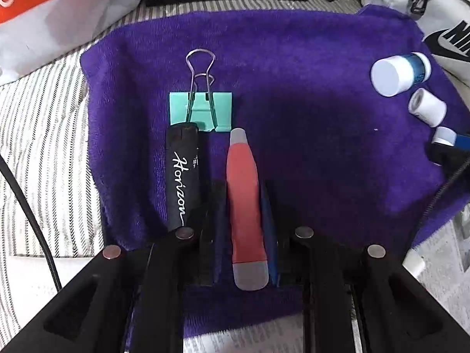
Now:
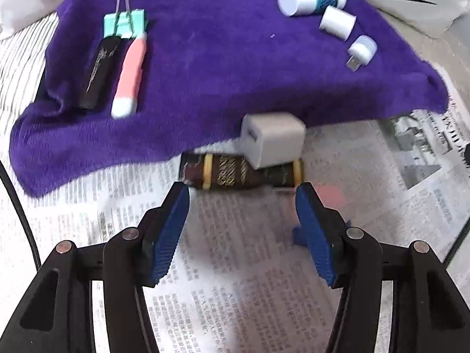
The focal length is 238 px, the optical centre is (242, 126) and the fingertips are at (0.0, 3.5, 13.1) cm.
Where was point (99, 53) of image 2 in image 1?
[176, 161]
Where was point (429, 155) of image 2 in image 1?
out of view
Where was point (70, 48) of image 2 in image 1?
[126, 143]
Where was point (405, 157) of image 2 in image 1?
[466, 244]
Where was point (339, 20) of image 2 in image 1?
[434, 108]
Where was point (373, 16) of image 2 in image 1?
[448, 87]
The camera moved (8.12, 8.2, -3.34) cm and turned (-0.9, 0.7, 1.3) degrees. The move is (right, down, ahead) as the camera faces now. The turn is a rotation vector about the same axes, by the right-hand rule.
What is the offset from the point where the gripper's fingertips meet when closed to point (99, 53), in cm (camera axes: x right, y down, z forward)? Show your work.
Same point in image 1: (176, 161)
Lens distortion: too large to triangulate
Estimated depth ≈ 16.9 cm
Right of the camera ≈ -12.1 cm
Down from the camera ≈ -6.2 cm
From the fingertips = (right, down, depth) − fingertips = (-12.1, -6.2, 16.9) − (0.0, 3.5, 13.1) = (-12.1, -9.7, 3.8) cm
Between the fingers? no
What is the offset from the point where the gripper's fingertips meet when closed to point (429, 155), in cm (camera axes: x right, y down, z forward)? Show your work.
Same point in image 1: out of view, so can't triangulate
Estimated depth ≈ 17.2 cm
Right of the camera ≈ 17.5 cm
Down from the camera ≈ 2.7 cm
From the fingertips = (right, down, depth) − fingertips = (17.5, 2.7, 17.2) − (0.0, 3.5, 13.1) = (17.5, -0.8, 4.1) cm
Between the fingers? no
